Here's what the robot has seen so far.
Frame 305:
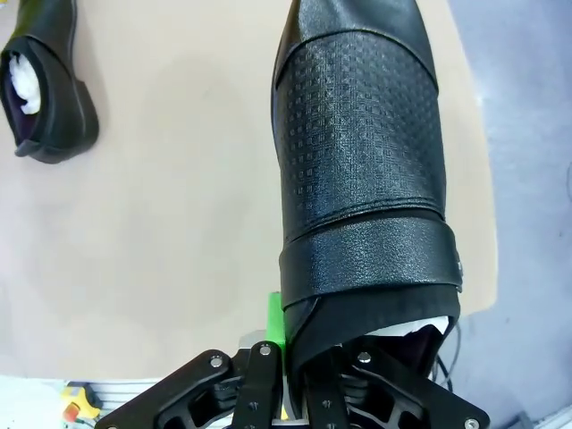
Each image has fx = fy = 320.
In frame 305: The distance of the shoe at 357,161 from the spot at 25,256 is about 475 mm.
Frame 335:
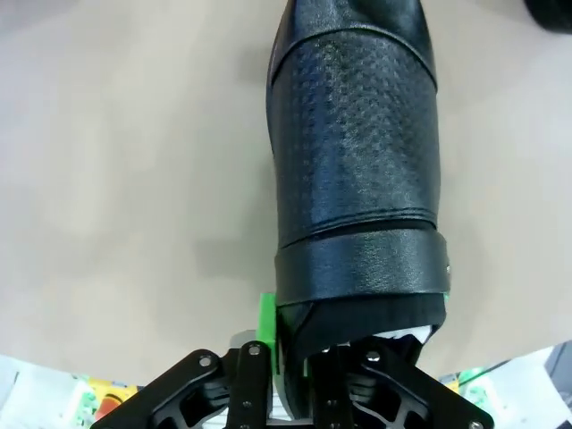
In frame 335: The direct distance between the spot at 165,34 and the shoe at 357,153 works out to 128 mm.
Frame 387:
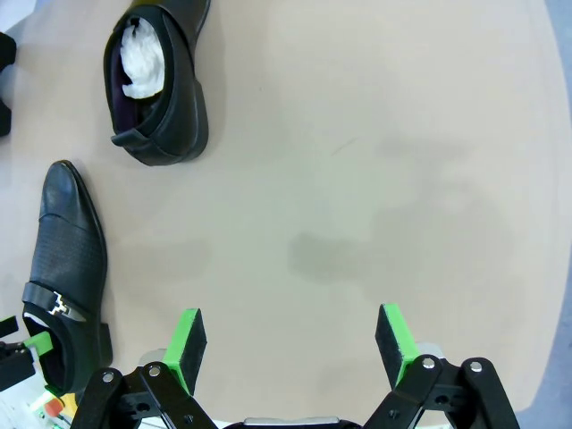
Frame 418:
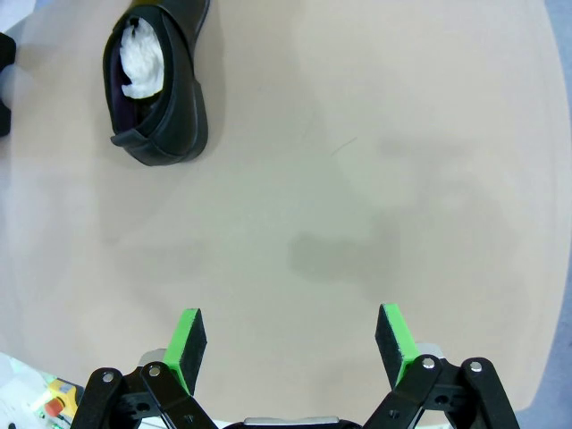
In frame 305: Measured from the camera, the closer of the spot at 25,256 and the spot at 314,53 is the spot at 314,53.
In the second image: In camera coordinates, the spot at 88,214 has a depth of 187 mm.
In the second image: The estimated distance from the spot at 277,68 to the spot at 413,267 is 90 mm.
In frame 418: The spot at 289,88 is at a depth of 280 mm.
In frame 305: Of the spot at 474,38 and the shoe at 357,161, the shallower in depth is the shoe at 357,161.
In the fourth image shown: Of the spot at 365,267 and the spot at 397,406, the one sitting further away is the spot at 365,267.
